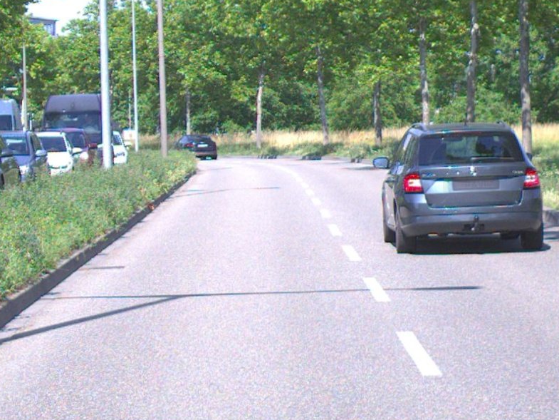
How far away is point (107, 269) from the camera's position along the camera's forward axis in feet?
80.4

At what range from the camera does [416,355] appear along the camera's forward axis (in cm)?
1528

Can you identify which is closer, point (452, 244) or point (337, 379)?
point (337, 379)

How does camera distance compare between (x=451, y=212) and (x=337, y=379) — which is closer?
(x=337, y=379)

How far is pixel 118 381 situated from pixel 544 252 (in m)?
12.2

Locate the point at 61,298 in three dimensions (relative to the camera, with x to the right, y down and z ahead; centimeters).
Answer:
(-183, 74, 2050)

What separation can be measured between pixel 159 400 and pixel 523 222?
13.5 metres

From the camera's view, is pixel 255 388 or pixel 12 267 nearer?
pixel 255 388

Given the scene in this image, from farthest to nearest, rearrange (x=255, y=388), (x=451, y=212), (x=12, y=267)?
(x=451, y=212)
(x=12, y=267)
(x=255, y=388)

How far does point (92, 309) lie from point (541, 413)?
25.4ft

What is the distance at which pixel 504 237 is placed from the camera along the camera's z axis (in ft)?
92.3

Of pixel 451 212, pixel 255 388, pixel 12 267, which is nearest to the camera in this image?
pixel 255 388

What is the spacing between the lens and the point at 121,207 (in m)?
31.7

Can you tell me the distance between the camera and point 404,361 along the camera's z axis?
1498 centimetres

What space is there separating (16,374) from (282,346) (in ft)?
6.64

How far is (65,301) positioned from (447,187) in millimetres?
7055

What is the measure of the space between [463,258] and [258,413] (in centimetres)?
1249

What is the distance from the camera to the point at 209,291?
2104 cm

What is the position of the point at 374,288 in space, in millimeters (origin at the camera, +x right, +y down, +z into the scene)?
(819, 670, 20986)

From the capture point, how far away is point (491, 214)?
85.1ft

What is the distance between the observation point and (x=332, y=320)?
18.0 metres

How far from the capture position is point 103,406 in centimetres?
1290

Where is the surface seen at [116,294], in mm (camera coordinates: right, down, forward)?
(-1403, 723, 21045)
